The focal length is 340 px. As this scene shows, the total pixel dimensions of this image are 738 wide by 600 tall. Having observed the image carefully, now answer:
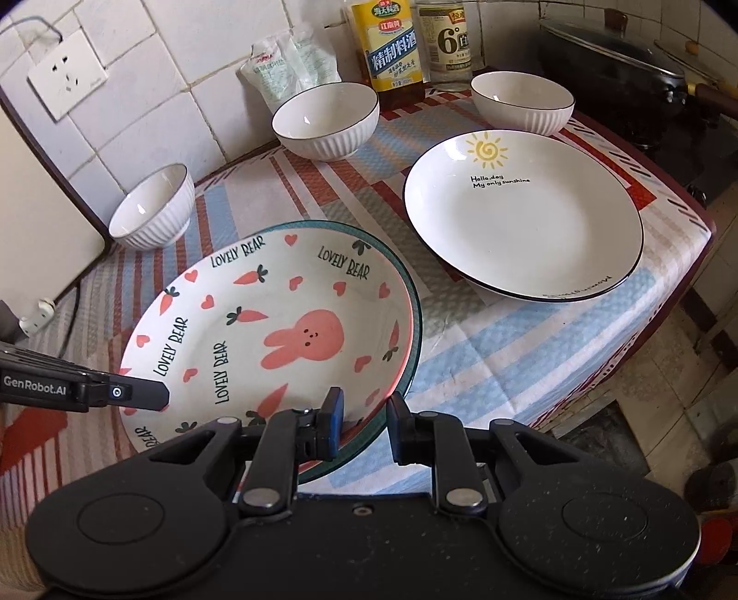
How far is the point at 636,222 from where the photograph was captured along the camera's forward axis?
200 millimetres

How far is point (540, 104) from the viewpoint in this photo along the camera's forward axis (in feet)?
0.981

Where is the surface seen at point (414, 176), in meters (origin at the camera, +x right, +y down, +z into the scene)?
(0.043, -0.120, 0.265)

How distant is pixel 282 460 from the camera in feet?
0.230

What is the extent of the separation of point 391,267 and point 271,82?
1.055 feet

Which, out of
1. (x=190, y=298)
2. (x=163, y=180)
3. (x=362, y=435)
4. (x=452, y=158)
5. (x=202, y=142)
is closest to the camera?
(x=362, y=435)

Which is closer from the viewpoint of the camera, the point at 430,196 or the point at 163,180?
the point at 430,196

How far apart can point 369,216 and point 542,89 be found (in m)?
0.270

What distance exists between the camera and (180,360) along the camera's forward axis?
0.693 feet

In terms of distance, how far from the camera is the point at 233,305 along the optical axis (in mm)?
234

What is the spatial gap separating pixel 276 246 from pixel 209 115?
0.925 ft

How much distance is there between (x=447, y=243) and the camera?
0.246 meters

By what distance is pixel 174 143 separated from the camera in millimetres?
361

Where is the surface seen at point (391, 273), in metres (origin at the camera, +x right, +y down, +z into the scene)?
(0.016, -0.027, 0.188)

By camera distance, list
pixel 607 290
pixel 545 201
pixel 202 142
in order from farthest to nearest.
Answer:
1. pixel 202 142
2. pixel 545 201
3. pixel 607 290

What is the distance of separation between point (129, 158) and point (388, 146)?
0.336m

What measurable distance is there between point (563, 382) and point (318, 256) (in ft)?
0.616

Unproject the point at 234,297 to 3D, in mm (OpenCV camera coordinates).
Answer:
(-91, -18, 236)

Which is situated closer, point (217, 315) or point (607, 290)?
point (607, 290)

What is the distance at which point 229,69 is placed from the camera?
31.9 centimetres

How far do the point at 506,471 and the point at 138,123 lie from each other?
48.9 cm

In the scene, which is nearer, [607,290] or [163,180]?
[607,290]

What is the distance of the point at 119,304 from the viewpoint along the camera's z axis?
324 millimetres
